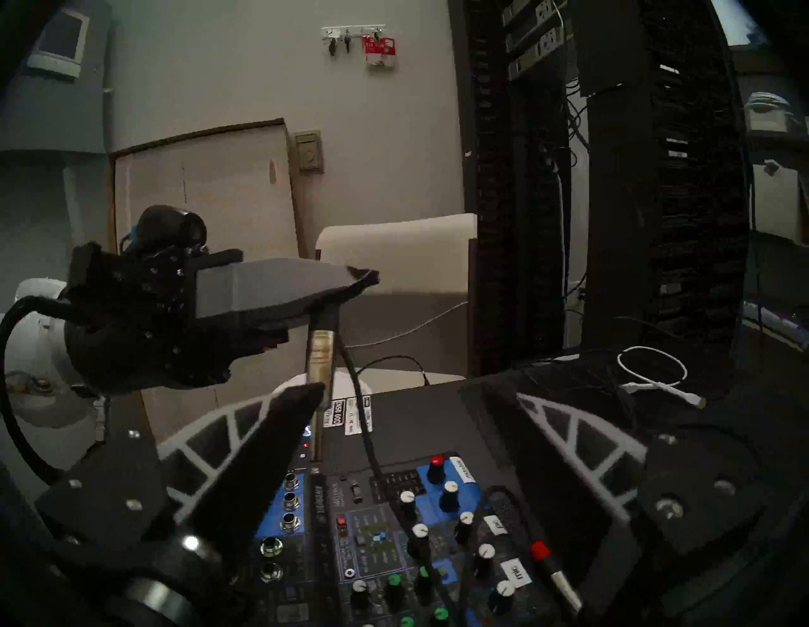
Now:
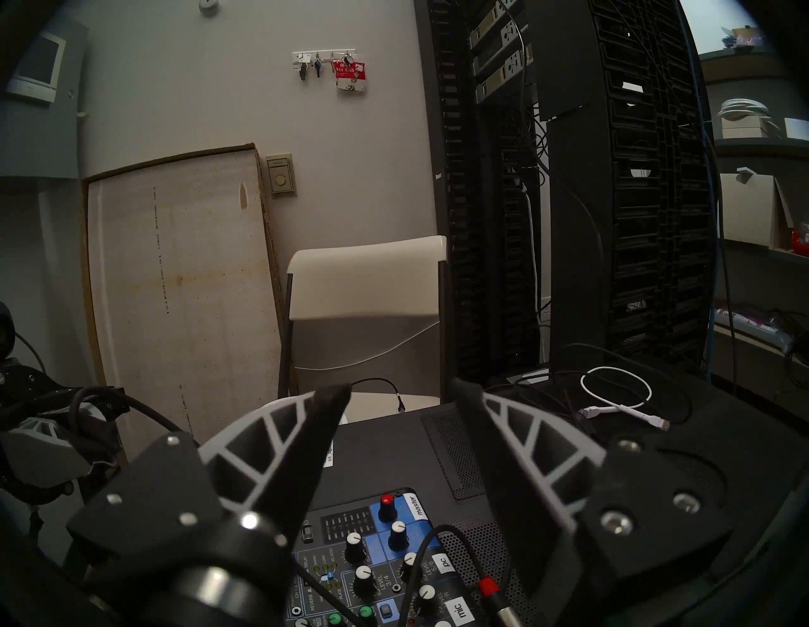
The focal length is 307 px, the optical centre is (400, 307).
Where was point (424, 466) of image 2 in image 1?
[464, 434]
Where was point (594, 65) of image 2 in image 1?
[635, 44]
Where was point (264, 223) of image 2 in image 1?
[292, 198]
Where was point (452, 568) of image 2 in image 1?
[504, 530]
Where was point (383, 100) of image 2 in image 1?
[413, 76]
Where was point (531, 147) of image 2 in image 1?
[563, 127]
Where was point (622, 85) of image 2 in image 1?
[661, 67]
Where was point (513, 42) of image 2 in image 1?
[548, 20]
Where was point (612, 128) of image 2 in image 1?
[654, 106]
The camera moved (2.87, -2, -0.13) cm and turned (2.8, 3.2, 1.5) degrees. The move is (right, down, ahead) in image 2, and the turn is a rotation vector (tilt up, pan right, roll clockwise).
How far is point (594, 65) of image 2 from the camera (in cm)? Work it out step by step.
Match in image 1: (635, 44)
Lens distortion: too large to triangulate
Estimated depth ~ 35.4 cm
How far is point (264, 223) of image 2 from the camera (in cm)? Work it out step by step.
Match in image 1: (292, 198)
Lens distortion: small
With the camera's turn undone = (292, 198) rotated by (-2.8, -3.2, -1.5) degrees = (272, 216)
Disparity in x = 272 - 264 = 8 px, too small to triangulate
Estimated depth ~ 90.9 cm
